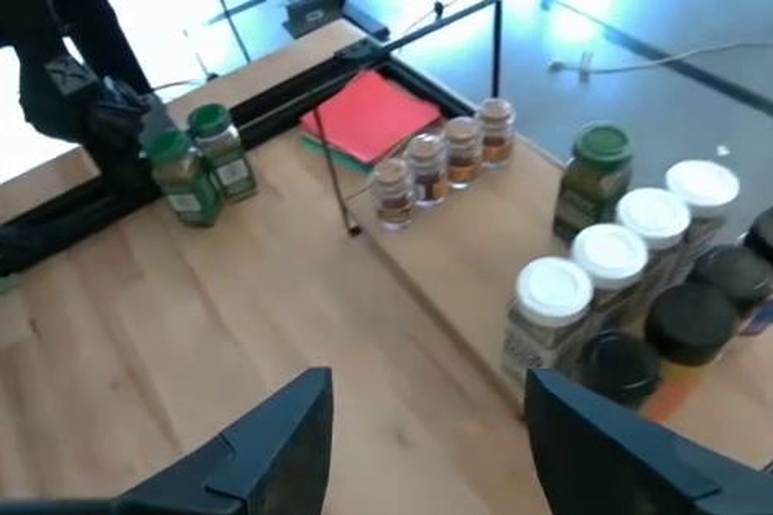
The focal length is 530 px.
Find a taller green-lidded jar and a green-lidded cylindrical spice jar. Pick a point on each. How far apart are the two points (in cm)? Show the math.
Taller green-lidded jar: at (212, 130), depth ~ 55.9 cm
Green-lidded cylindrical spice jar: at (180, 171), depth ~ 55.4 cm
Offset across the image ~ 5.5 cm
Depth offset = 55.9 - 55.4 = 0.5 cm
Distance = sqrt(offset across the image**2 + depth offset**2) = sqrt(5.5**2 + 0.5**2) = 5.5 cm
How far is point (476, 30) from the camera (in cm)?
228.4
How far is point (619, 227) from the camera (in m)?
0.345
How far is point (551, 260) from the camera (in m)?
0.337
